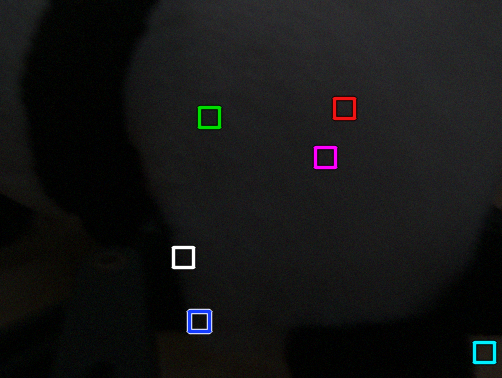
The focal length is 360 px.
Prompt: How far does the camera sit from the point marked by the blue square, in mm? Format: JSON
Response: {"result_mm": 76}

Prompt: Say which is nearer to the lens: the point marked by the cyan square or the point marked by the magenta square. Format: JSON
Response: {"result": "point marked by the magenta square"}

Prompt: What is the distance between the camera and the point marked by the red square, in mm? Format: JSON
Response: {"result_mm": 58}

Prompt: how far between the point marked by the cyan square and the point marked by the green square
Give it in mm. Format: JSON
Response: {"result_mm": 205}

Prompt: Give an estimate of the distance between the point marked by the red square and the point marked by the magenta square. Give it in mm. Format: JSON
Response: {"result_mm": 9}

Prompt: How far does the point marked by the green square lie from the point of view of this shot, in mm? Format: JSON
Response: {"result_mm": 64}

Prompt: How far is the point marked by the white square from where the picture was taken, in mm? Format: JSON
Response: {"result_mm": 72}

